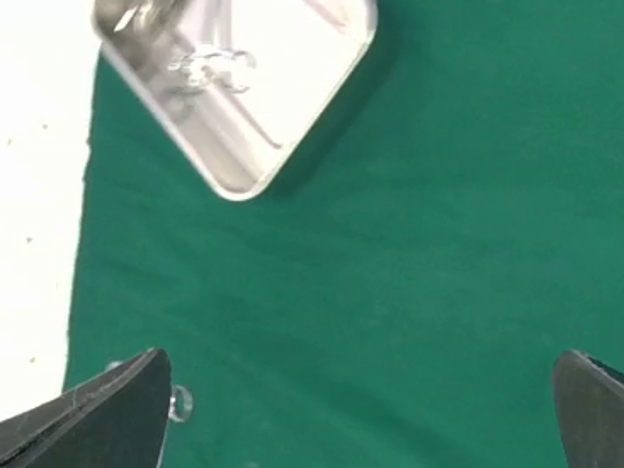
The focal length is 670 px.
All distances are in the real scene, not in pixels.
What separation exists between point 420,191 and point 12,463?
35.0cm

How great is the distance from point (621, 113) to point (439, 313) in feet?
0.502

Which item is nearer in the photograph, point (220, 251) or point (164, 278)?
point (220, 251)

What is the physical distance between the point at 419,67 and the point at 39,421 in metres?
0.361

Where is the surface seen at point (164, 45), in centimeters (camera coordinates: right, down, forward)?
(-11.7, -14.9, 55.6)

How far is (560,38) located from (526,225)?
4.13 inches

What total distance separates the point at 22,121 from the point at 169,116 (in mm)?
213

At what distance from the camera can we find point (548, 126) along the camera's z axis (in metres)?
0.371

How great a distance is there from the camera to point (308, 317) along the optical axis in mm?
461

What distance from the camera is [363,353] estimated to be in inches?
17.07

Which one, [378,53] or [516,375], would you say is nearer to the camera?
[516,375]

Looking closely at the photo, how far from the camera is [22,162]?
2.194 ft

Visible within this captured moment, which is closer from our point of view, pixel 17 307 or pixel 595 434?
pixel 595 434

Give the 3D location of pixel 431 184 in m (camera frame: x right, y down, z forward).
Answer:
(0.074, -0.030, 0.412)

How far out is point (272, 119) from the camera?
19.15 inches

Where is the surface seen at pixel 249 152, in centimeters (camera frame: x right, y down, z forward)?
(-4.5, -5.8, 49.8)

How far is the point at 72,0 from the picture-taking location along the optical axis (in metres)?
0.631

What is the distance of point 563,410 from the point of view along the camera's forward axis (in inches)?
5.40

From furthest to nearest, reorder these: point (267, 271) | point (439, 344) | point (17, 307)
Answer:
point (17, 307)
point (267, 271)
point (439, 344)

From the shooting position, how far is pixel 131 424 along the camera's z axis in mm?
126

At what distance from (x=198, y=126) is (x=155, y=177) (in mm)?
60

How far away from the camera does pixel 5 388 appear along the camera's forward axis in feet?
2.221

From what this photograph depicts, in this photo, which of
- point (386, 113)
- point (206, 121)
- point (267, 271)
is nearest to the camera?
point (386, 113)
